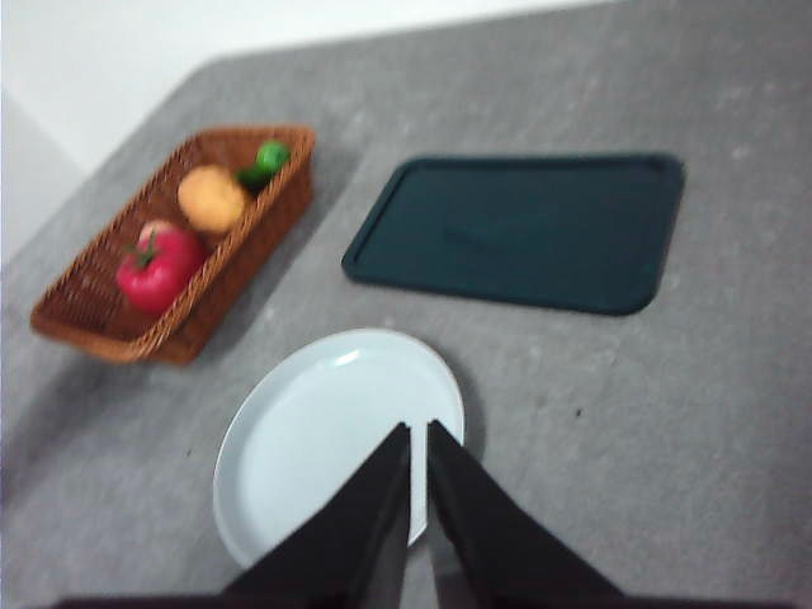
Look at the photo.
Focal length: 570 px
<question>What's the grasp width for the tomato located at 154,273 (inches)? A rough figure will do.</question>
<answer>About 2 inches</answer>
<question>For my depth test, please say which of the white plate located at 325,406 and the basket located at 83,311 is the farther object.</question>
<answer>The basket</answer>
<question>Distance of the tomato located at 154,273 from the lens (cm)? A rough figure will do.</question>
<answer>About 50 centimetres</answer>
